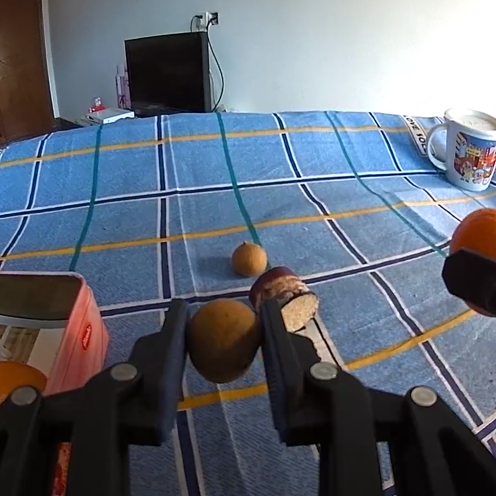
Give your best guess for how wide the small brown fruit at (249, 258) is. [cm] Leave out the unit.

2.6

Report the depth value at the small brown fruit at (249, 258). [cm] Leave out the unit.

23.5

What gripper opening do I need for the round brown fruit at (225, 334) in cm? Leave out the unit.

2.7

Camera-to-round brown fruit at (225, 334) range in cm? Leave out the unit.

10.1

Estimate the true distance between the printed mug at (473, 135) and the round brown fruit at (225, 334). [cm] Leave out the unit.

41.4

